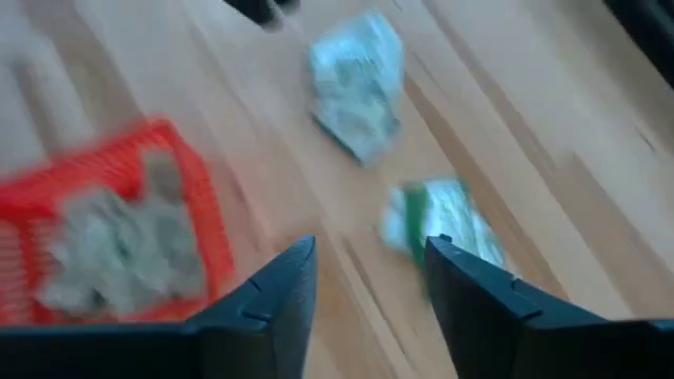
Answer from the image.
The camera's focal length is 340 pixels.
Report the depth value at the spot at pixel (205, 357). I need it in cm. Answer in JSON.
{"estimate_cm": 4}
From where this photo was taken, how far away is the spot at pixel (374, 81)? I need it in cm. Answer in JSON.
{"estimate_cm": 23}
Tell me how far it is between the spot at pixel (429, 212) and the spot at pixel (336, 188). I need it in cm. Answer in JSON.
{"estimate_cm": 6}
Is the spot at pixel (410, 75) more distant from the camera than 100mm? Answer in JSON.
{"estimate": true}
